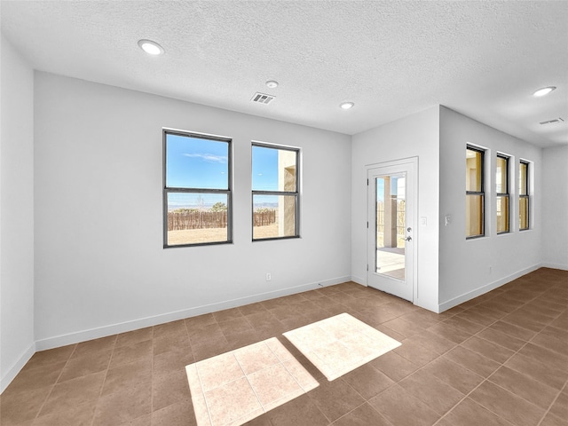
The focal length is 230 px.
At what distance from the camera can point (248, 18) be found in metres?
1.75

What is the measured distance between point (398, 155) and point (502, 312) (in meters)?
2.66

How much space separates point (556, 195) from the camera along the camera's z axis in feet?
18.3

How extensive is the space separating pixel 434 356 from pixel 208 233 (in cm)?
303

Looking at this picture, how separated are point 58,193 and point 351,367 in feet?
11.4

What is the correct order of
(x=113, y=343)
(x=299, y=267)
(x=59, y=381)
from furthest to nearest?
(x=299, y=267)
(x=113, y=343)
(x=59, y=381)

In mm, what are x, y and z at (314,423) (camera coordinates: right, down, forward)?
(210, 1446, 1598)

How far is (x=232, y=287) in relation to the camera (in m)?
3.48

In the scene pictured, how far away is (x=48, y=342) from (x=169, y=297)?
1.18 meters

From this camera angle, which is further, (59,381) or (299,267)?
(299,267)

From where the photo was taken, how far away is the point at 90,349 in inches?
97.3

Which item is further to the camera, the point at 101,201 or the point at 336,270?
the point at 336,270

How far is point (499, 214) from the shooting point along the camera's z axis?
4.79m

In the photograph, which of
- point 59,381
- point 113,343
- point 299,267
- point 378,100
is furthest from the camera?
point 299,267

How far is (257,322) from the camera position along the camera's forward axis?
120 inches

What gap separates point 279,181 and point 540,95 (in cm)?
362

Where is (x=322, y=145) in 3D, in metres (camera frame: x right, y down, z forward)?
(0.72, -1.25, 4.34)

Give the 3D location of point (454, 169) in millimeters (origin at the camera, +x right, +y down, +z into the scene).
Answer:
(2524, -649, 3439)

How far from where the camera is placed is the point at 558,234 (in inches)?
218

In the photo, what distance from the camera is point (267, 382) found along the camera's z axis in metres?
1.98

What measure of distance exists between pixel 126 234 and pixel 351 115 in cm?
357

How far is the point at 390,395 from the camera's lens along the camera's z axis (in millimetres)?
1834

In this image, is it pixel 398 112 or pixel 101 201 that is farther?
pixel 398 112
